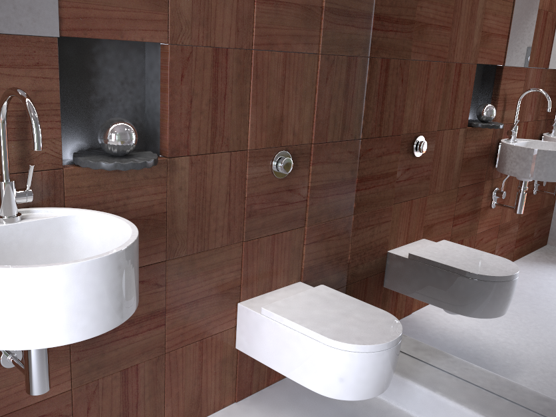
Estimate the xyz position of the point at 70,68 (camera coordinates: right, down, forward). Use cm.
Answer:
(-55, -37, 158)

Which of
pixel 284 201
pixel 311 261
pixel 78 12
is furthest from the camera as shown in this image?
pixel 311 261

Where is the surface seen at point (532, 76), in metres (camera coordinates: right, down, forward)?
(0.81, -0.42, 1.87)

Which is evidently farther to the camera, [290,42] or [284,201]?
[284,201]

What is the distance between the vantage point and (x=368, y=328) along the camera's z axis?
1.88 m

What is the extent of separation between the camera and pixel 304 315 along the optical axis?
1950mm

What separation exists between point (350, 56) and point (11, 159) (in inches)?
50.4

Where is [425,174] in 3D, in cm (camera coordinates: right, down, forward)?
(55, -13, 219)

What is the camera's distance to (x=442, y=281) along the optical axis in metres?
2.20

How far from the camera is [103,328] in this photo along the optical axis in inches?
47.2

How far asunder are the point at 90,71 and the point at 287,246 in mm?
947

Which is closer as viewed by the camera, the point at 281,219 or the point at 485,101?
the point at 485,101

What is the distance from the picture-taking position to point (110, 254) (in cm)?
118

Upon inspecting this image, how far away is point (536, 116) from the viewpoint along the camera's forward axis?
1.88 metres

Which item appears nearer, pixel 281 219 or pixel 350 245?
pixel 281 219

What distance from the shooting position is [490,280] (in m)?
2.06

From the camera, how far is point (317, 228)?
7.52 ft

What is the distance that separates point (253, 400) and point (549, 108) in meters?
1.45

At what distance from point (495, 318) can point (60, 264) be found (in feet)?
5.07

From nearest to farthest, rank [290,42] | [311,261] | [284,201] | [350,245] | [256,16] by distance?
1. [256,16]
2. [290,42]
3. [284,201]
4. [311,261]
5. [350,245]

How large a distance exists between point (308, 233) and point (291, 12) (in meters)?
0.81

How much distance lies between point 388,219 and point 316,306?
0.52 meters

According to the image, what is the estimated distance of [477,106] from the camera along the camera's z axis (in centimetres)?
201
